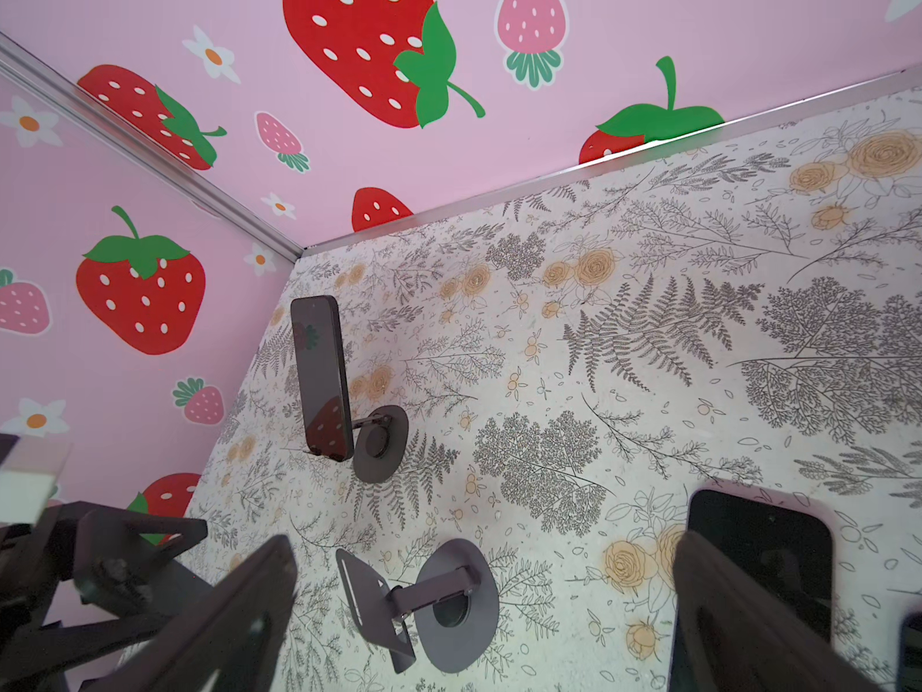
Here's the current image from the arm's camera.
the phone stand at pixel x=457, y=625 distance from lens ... 12in
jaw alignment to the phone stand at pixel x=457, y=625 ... 1in to the left, 10in down
